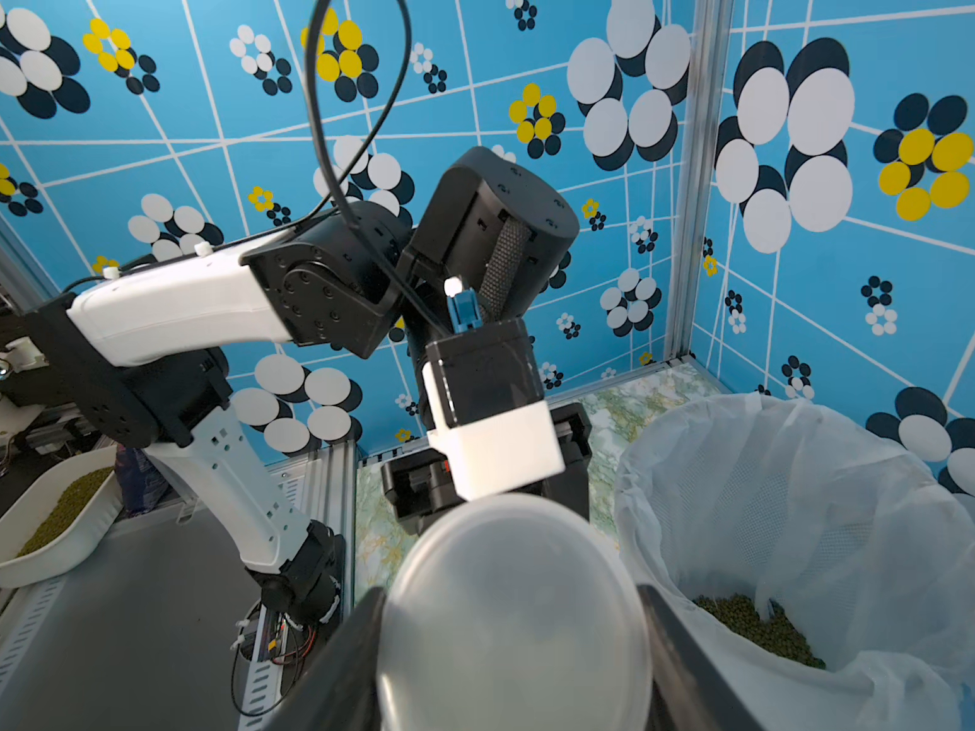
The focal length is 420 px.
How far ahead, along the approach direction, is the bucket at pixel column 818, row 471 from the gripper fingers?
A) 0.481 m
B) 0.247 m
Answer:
B)
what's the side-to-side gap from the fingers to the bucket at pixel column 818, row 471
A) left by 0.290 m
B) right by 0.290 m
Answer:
B)
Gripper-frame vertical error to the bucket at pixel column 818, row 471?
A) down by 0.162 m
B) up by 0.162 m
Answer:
A)
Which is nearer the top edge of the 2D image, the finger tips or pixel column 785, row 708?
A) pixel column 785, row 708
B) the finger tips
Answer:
B)
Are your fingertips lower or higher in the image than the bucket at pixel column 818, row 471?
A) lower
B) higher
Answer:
A)
